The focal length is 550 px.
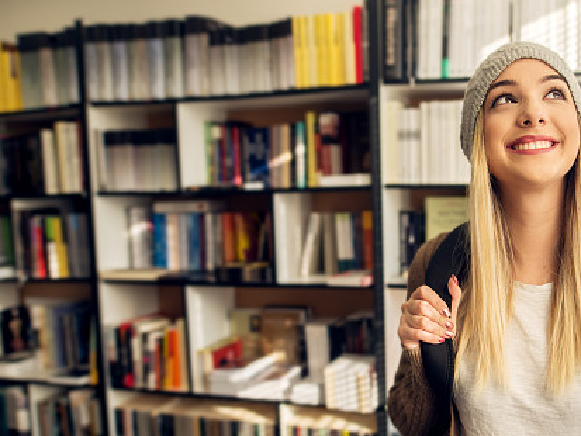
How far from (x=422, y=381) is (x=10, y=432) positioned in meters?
2.49

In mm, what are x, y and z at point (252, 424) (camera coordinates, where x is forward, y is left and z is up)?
(2290, 148, -855)

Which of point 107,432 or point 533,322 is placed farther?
point 107,432

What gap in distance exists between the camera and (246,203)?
8.57 feet

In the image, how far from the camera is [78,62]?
8.42ft

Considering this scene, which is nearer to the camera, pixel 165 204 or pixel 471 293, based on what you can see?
pixel 471 293

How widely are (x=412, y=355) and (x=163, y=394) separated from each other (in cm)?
184

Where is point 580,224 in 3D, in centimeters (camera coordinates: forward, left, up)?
(99, -56, -1)

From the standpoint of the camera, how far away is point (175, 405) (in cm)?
256

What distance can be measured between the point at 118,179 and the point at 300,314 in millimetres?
968

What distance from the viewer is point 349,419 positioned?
221 cm

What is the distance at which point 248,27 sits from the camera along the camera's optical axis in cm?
230

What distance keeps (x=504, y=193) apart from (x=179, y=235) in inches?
66.8

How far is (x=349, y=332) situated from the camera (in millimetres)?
2257

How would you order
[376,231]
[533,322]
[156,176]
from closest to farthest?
[533,322] → [376,231] → [156,176]

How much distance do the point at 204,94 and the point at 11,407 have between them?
176cm

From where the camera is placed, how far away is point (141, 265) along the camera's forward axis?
2637 mm

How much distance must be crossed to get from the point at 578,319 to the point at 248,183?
156 centimetres

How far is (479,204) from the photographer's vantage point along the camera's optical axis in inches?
41.0

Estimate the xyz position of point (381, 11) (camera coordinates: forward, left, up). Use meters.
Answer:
(2.04, -0.34, 0.75)

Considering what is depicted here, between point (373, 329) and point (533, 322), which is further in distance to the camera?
point (373, 329)

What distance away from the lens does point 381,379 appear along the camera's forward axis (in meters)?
2.03

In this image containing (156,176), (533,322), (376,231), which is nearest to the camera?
(533,322)
